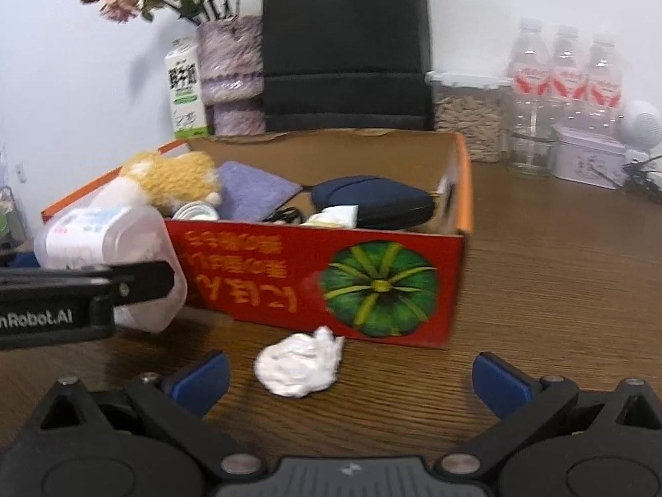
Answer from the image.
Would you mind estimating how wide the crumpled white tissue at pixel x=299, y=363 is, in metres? ~0.031 metres
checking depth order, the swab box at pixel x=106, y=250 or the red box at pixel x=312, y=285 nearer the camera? The swab box
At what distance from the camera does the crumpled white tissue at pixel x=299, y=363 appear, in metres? ~0.173 metres
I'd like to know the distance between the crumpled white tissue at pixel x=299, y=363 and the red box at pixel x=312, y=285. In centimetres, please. ~4.2 centimetres
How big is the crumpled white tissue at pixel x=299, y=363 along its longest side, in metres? ~0.045 metres
